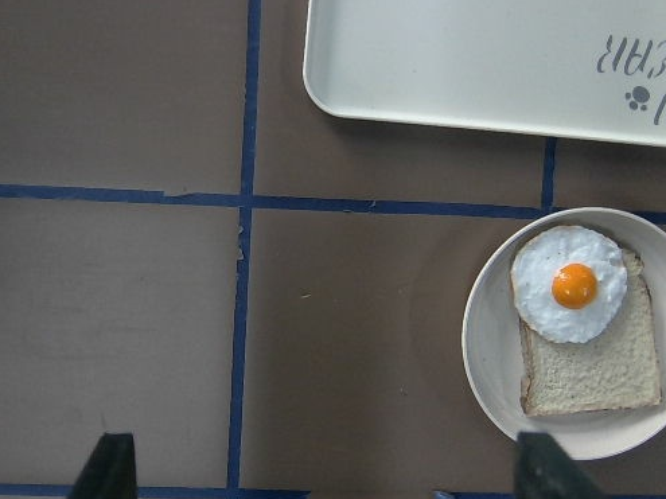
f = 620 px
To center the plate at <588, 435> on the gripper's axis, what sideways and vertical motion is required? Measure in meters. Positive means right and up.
(0.243, -0.148)
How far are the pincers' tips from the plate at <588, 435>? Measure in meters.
0.434
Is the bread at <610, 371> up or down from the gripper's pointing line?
down
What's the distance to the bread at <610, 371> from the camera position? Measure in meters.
0.495
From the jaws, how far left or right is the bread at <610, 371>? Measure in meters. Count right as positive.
0.257
